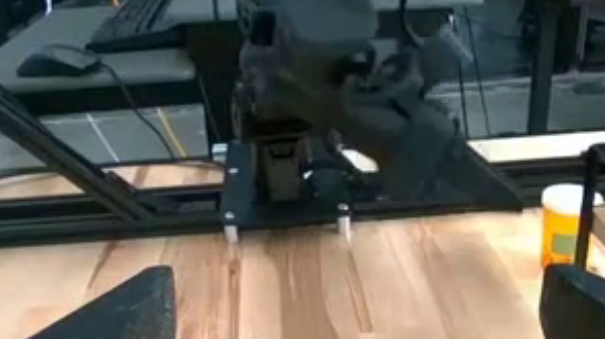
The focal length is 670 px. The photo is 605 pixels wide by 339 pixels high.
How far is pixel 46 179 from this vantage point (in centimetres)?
73.3

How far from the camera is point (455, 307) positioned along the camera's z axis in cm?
50.4

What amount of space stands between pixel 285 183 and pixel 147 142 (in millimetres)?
421

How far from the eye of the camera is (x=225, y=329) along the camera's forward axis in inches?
19.44

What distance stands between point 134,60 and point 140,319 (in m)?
0.973

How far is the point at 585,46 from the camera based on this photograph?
10.946 feet

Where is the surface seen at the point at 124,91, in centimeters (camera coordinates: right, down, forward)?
(-25.1, -11.0, 94.2)

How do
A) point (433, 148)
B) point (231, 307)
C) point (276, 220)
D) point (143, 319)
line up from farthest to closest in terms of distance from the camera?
point (276, 220)
point (231, 307)
point (433, 148)
point (143, 319)

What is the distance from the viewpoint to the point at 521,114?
299.4cm

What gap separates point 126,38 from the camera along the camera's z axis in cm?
104.5

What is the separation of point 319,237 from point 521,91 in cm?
291.7

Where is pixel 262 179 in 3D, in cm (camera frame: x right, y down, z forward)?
(-3.9, 1.0, 64.3)

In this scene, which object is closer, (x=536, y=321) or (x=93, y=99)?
(x=536, y=321)

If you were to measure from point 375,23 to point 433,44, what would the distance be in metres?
0.063

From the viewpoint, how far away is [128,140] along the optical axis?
38.68 inches

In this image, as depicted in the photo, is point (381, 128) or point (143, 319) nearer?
point (143, 319)

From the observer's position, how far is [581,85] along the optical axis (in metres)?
3.243

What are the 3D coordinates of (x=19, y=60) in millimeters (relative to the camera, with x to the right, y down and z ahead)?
(-427, -165, 1004)

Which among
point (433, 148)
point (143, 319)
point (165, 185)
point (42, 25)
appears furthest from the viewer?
point (42, 25)

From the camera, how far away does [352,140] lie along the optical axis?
0.477m

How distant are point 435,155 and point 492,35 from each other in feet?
10.191

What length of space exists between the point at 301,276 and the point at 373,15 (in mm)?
229

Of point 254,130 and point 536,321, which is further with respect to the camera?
point 254,130
